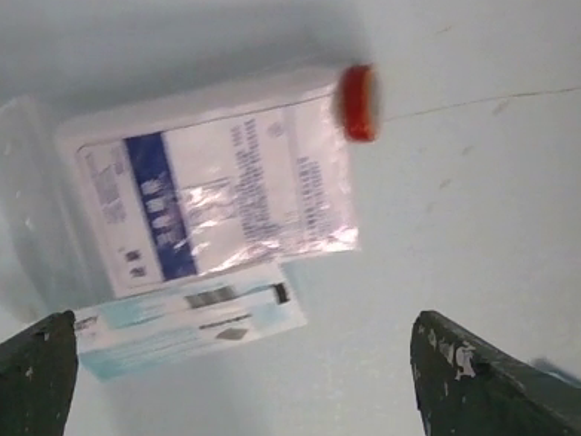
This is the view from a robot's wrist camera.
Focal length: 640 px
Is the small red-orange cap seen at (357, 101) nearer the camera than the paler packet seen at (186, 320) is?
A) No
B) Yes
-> B
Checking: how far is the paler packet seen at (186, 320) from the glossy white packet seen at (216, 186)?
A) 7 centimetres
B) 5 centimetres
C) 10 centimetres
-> A
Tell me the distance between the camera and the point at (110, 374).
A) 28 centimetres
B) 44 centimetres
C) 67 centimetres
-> A
